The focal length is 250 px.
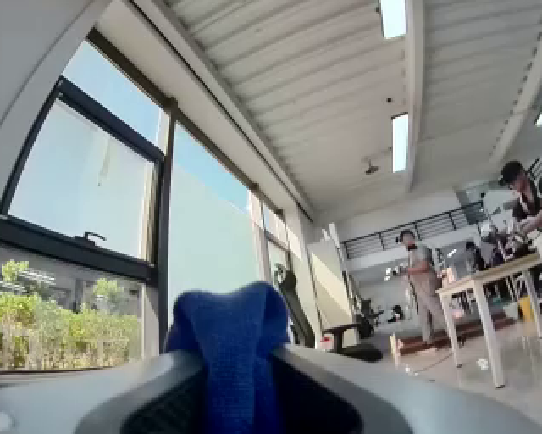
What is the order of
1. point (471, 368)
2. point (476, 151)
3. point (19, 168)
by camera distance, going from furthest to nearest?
point (476, 151) > point (471, 368) > point (19, 168)

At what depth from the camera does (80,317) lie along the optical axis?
3.025 feet

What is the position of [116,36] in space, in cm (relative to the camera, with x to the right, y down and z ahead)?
(-109.2, -131.5, 143.7)

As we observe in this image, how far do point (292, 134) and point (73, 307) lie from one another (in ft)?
9.268

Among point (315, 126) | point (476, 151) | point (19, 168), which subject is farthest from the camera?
point (476, 151)

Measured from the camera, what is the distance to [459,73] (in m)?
2.388

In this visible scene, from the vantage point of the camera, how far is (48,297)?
81.5 centimetres

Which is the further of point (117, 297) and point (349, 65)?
point (349, 65)

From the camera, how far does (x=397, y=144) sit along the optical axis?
2.891 m

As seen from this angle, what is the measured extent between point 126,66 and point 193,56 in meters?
0.536

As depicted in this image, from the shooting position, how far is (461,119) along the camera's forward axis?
10.160ft

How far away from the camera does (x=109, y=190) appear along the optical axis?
1.267m

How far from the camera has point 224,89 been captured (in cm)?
216.7

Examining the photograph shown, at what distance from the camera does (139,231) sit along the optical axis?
4.619 ft

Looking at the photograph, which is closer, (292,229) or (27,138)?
(27,138)

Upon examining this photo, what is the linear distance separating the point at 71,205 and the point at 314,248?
3.174 metres

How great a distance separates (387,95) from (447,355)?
118.55 inches

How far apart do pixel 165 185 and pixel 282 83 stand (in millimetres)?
1576

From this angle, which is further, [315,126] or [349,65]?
[315,126]

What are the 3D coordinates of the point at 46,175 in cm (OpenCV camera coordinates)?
(-102.0, -19.6, 92.1)

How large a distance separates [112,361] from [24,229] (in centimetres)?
71.9

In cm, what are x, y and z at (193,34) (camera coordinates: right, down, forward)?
(-60.2, -148.5, 177.3)

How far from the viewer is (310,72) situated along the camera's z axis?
7.517 feet
